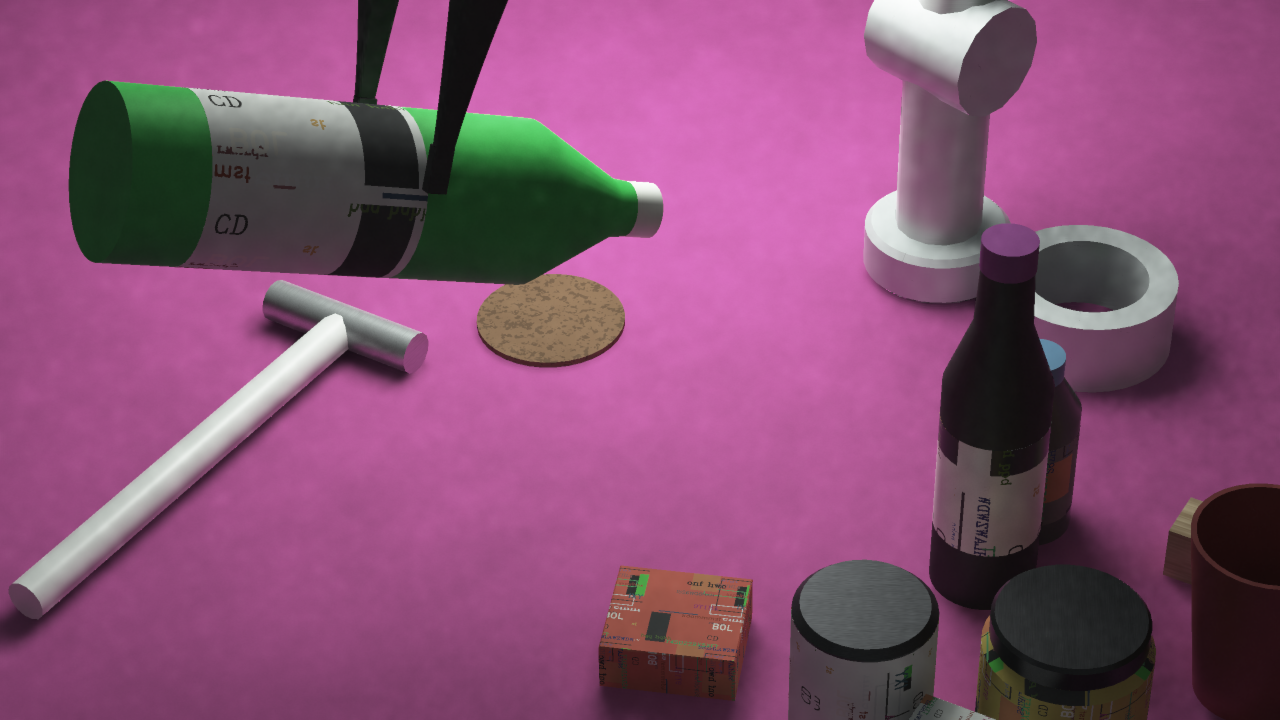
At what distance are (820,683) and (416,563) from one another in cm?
29.8

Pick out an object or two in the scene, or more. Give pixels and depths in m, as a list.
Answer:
- jar (1066, 648): 1.335 m
- hammer (221, 432): 1.608 m

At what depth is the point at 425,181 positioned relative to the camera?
134.0cm

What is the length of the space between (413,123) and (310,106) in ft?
0.18

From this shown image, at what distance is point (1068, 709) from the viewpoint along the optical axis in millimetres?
1333

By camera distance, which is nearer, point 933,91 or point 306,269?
point 306,269

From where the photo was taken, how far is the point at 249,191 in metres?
1.30

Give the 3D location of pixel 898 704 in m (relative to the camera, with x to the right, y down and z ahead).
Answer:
(0.129, 0.172, 1.350)

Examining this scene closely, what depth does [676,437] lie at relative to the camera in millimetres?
1634

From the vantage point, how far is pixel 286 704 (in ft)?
4.79

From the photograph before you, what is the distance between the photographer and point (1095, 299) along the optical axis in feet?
5.69

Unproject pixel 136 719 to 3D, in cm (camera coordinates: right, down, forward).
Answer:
(-27.0, 19.3, 145.1)

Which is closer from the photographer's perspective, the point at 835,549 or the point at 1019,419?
the point at 1019,419

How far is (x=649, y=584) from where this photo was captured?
1486 mm

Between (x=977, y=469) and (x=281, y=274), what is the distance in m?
0.54

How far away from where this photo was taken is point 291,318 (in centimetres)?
170.9

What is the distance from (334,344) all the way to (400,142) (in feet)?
1.17

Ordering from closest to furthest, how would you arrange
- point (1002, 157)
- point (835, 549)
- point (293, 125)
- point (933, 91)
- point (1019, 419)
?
point (293, 125) → point (1019, 419) → point (835, 549) → point (933, 91) → point (1002, 157)
